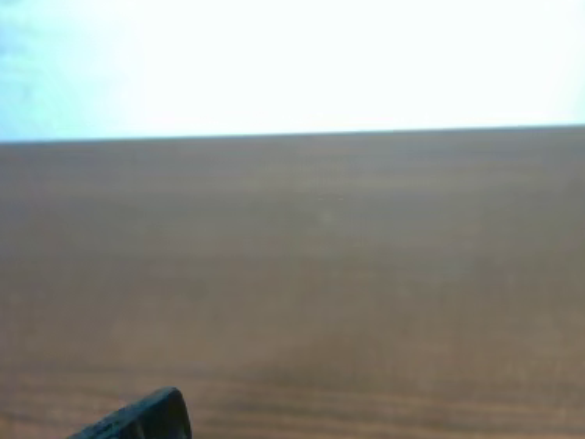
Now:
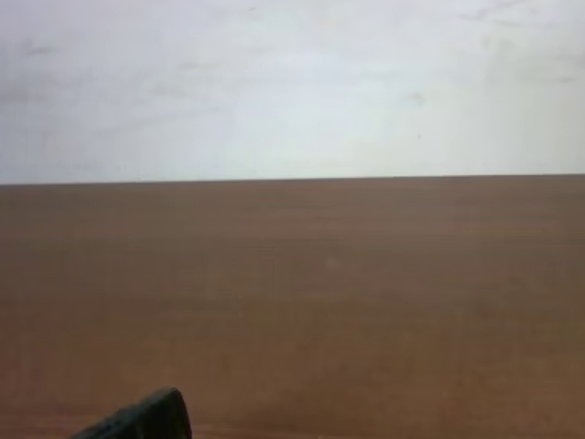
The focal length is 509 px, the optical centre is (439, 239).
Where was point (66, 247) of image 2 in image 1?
[54, 206]
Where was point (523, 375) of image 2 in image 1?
[524, 329]
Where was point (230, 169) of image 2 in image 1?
[220, 124]
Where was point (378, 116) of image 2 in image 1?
[372, 66]
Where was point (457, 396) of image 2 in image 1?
[457, 350]
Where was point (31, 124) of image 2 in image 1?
[11, 79]
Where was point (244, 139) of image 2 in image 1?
[233, 93]
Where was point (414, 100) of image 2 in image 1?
[409, 48]
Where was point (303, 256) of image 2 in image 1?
[297, 212]
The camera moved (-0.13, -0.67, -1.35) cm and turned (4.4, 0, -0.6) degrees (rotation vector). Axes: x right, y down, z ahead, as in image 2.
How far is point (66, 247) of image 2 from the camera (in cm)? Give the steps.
Same point in image 1: (54, 206)
Lens distortion: small
Without the rotation = (54, 206) rotated by (-4.4, 0, 0.6) degrees = (55, 241)
Disparity in x = 55 - 66 = -11 px
Pixels from centre = 55 - 439 = -384 px
Depth = (focal length × move right - pixels from centre × move ahead) / disparity = (509 × (-0.13) - (-384) × (-1.35)) / (-11) = (-66.17 - 518.4) / (-11) = -584.57 / (-11) = 53.1 cm
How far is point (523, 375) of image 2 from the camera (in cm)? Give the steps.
Same point in image 1: (524, 329)
Lens distortion: small
Without the rotation = (524, 329) rotated by (-4.4, 0, 0.6) degrees = (524, 371)
Disparity in y = 371 - 375 = -4 px, too small to triangulate
Estimated depth ≈ 33.5 cm
